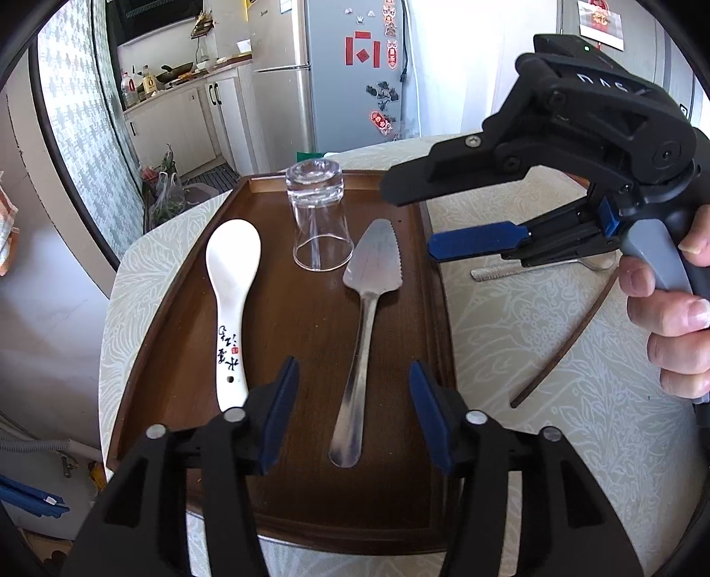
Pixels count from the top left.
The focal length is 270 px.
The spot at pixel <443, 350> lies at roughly 5 inches from the camera.
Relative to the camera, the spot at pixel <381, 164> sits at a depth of 12 inches.
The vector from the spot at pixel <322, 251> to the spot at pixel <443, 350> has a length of 4 inches.
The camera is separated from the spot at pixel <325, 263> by 7 inches.
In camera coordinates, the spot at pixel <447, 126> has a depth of 31 inches.
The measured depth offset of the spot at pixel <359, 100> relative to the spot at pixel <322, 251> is 21 inches.
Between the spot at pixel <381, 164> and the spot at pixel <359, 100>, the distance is 24 inches.
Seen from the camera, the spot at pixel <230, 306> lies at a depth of 6 inches.
